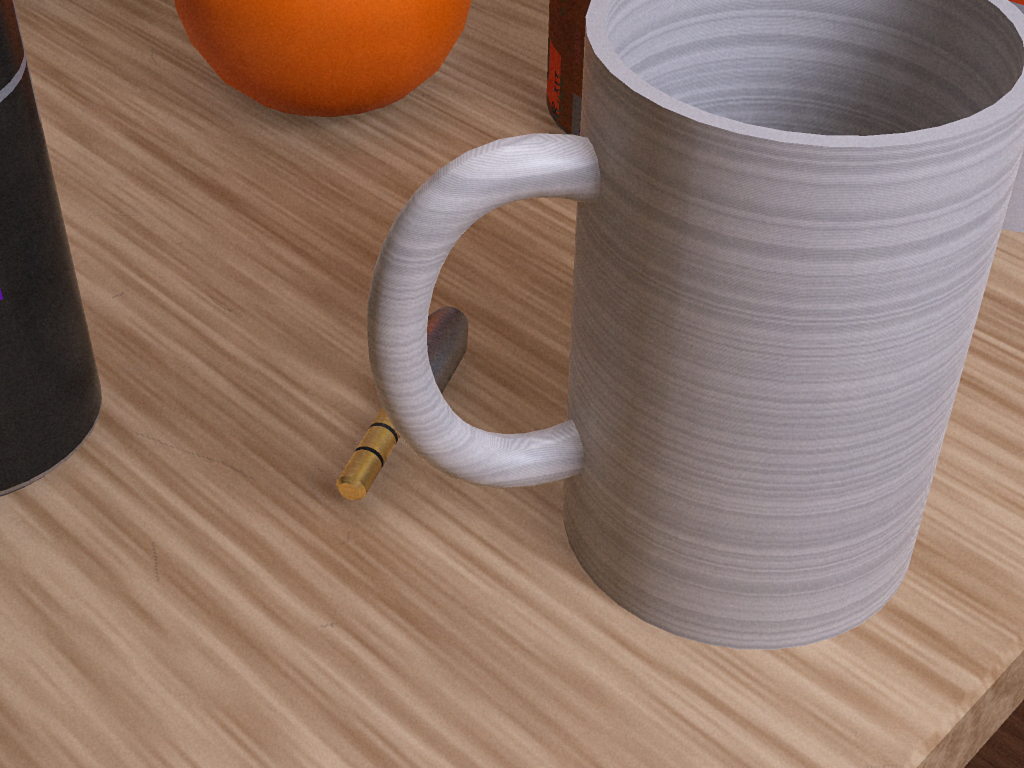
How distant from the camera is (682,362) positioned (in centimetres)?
22.7

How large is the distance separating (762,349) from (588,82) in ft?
0.16

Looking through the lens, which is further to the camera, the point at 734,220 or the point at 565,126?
the point at 565,126

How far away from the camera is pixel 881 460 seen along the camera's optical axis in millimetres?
238

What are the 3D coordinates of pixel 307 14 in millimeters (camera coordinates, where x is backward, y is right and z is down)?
(-358, -50, -91)

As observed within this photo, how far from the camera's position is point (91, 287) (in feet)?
1.13

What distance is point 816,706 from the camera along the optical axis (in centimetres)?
25.4

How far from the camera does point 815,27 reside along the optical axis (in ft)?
0.83

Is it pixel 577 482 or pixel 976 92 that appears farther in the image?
pixel 577 482

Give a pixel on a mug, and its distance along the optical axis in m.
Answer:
[741, 298], 0.214 m

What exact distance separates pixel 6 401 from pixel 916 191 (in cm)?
17.0

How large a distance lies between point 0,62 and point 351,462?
0.321ft

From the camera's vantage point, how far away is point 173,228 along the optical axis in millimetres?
364

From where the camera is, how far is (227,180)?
1.250 ft

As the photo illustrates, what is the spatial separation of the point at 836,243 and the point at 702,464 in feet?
0.16

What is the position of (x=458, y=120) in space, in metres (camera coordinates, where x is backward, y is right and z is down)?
(-0.406, -0.015, -0.074)

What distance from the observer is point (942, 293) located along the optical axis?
0.717 ft

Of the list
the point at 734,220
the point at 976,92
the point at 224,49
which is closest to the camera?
the point at 734,220
